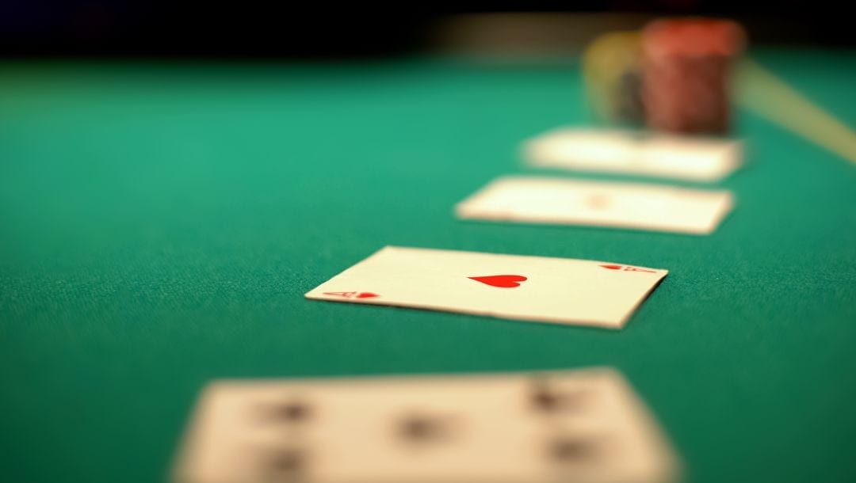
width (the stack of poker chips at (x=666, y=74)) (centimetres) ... 6.0
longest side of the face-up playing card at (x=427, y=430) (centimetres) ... 8.9
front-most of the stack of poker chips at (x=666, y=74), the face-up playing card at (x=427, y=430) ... face-up playing card
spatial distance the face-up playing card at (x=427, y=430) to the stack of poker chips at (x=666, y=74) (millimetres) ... 351
